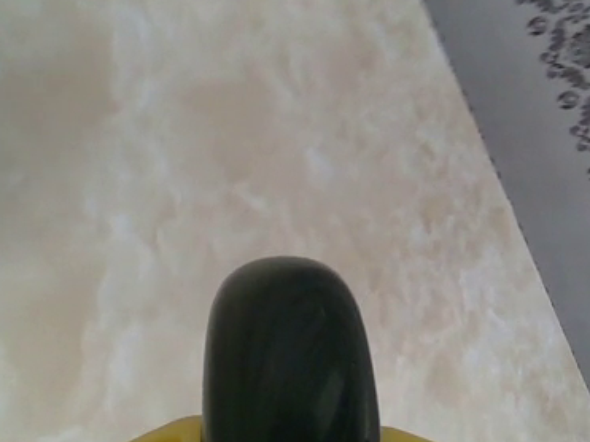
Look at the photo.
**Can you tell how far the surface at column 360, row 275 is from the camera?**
about 29.8 cm

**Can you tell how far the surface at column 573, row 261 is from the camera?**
about 50.3 cm

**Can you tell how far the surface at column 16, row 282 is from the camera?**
about 17.9 cm

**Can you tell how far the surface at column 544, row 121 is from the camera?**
about 47.9 cm

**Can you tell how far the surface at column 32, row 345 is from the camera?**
about 17.7 cm

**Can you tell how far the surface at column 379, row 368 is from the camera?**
about 28.9 cm

